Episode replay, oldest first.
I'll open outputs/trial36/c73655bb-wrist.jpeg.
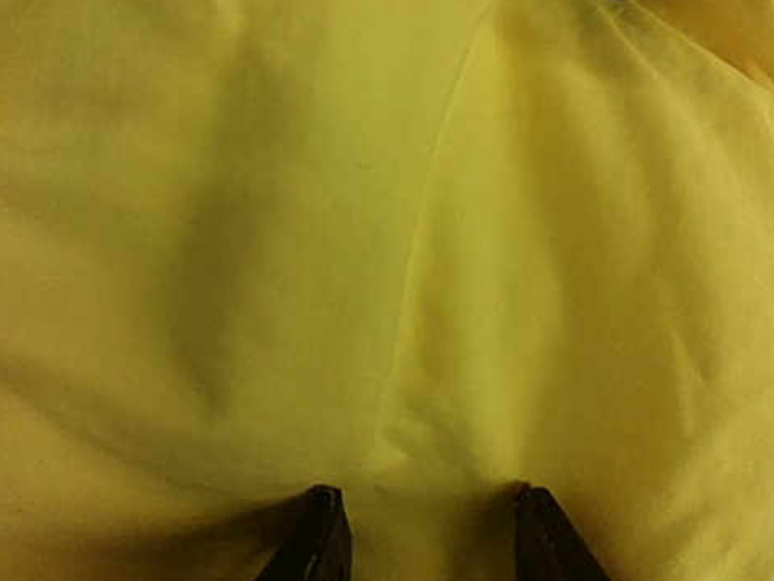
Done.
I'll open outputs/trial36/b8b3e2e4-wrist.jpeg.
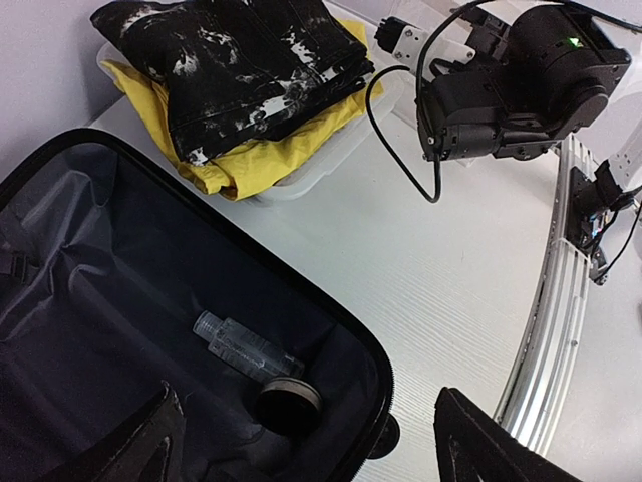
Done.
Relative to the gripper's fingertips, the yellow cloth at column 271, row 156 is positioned 3.7 centimetres left, 2.0 centimetres up and 25.4 centimetres forward.
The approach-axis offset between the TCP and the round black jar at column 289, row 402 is 12.9 centimetres.
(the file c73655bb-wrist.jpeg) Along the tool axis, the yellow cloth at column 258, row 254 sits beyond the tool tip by 1.1 centimetres.
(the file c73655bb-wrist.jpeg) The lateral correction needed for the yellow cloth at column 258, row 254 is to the left.
